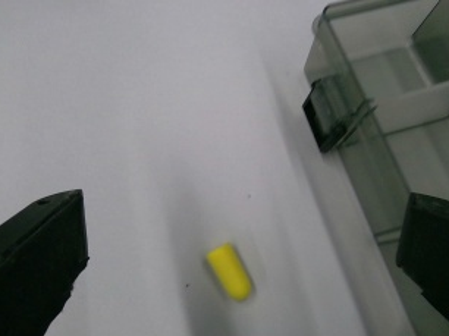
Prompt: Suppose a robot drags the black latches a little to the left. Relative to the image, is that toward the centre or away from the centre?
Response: toward the centre

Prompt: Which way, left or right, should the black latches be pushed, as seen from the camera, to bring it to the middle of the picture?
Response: left

